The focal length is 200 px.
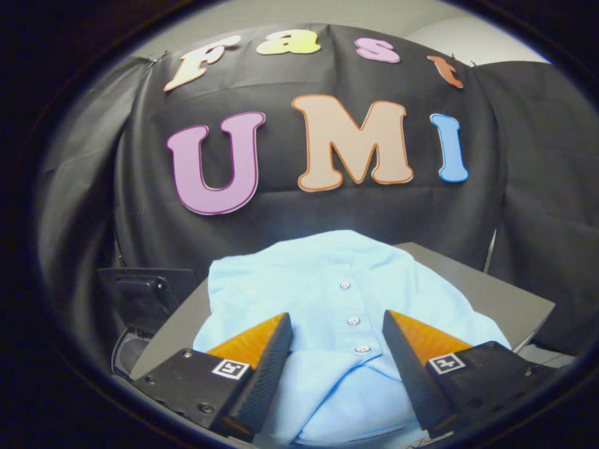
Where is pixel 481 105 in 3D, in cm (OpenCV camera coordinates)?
(76.1, -65.3, 47.3)

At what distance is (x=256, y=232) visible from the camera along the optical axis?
1.758 ft

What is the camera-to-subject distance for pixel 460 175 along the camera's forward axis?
522mm

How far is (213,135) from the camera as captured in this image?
0.469m

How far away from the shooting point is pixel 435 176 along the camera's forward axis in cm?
51.7

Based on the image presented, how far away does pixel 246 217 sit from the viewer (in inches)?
20.72

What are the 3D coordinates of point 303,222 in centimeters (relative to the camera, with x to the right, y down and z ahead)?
(1.0, -0.7, 52.3)

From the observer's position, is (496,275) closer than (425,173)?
No

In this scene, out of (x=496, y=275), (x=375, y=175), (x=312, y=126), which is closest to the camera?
(x=312, y=126)

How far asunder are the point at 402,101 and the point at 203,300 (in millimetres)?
724

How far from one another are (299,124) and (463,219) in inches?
25.32

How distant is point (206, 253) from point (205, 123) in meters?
0.420

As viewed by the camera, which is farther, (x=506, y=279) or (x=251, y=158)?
(x=506, y=279)

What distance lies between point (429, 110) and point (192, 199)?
798mm

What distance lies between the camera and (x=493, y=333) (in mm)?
69

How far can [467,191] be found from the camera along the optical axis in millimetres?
534

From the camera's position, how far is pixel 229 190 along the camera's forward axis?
50.8 cm

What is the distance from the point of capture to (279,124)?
0.451 m

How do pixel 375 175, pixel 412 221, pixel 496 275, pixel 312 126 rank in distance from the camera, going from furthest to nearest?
pixel 496 275 → pixel 412 221 → pixel 375 175 → pixel 312 126

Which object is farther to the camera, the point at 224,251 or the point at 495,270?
the point at 495,270

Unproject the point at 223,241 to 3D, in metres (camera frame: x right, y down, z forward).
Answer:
(-0.215, 0.052, 0.546)

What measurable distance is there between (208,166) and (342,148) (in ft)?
1.156

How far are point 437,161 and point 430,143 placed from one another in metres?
0.072
